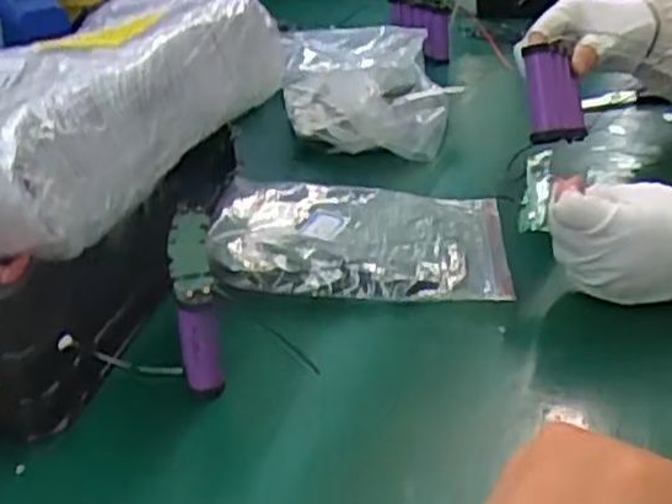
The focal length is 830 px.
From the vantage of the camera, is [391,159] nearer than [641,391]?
No

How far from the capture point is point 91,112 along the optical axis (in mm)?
492

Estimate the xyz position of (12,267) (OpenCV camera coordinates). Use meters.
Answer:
(-0.184, 0.009, 0.472)

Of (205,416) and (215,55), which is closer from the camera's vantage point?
(205,416)

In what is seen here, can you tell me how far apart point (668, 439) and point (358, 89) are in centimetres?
43.2

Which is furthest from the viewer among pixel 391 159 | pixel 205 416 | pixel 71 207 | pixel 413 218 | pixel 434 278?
pixel 391 159

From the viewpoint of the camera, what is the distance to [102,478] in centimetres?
48.7

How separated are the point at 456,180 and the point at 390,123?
98mm

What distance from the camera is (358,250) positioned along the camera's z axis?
624 mm

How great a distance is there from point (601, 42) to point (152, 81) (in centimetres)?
36.4

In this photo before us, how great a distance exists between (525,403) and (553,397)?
0.020 m

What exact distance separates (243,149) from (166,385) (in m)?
0.369

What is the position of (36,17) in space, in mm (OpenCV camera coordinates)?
(-364, -284, 1008)

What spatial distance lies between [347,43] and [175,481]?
51.5 centimetres

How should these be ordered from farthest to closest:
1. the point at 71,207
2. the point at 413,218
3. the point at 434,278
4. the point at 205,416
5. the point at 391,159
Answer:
the point at 391,159 → the point at 413,218 → the point at 434,278 → the point at 205,416 → the point at 71,207

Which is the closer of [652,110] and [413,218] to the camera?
[413,218]

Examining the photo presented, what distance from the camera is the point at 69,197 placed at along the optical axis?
1.517ft

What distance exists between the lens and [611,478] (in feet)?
0.703

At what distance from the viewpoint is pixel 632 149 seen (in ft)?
2.591

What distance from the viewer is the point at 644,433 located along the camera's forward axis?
1.583 feet

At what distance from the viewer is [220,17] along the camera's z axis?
24.40 inches

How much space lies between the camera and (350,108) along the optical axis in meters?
0.797

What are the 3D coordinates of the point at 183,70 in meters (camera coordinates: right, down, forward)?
(-0.106, -0.126, 0.575)
